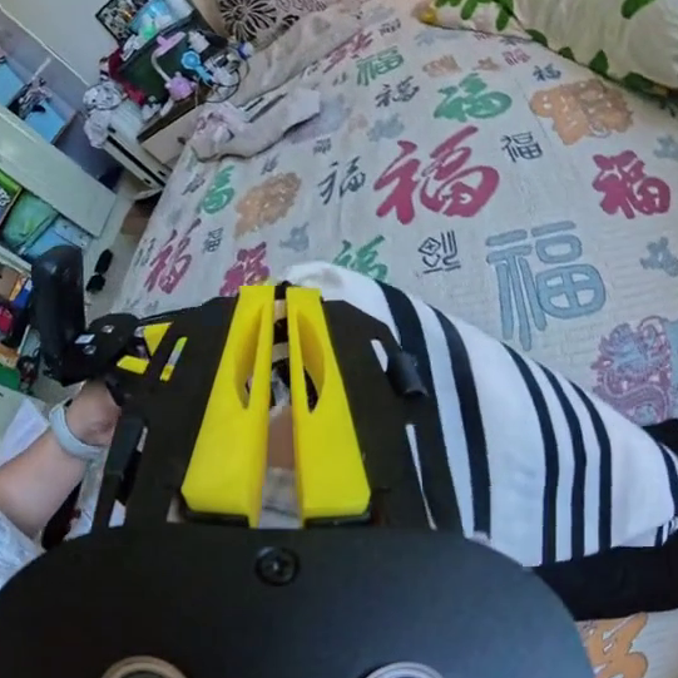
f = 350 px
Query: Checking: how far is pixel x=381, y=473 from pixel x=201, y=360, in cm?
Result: Looks like 5.0 cm.
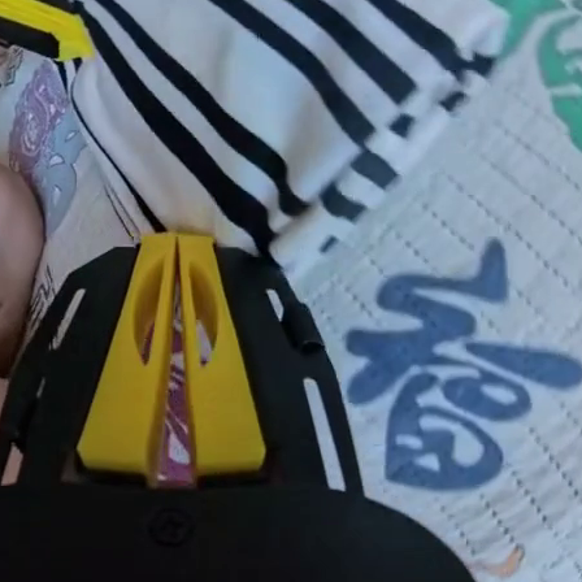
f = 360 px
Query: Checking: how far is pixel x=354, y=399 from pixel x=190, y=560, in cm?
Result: Looks like 9.6 cm.
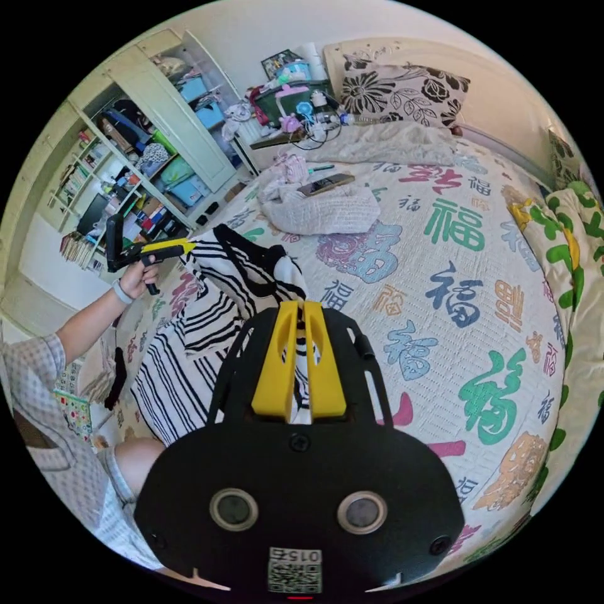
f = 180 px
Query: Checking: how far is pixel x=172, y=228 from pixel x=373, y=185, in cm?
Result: Looks like 198.4 cm.
